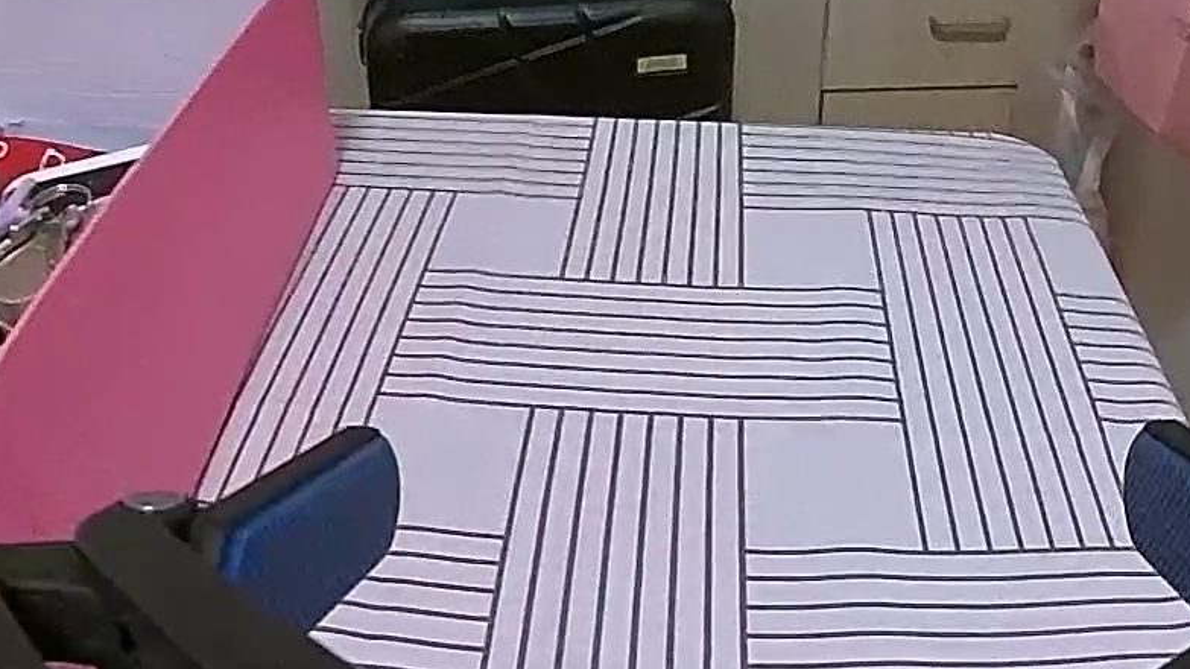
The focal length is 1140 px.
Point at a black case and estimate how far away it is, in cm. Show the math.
Position in the image: (640, 37)
Endpoints: (363, 17), (735, 29)
Size in the image = sqrt((735 - 363)^2 + (29 - 17)^2) = 372 px
Physical size: about 35.7 cm
Depth = focal length * physical size / size in the image = 1140 * 35.7 / 372 = 109.4 cm
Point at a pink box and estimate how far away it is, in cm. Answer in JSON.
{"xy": [160, 70], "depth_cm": 47.0}
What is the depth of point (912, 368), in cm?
41.6
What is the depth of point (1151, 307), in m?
1.265
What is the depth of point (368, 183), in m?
0.500
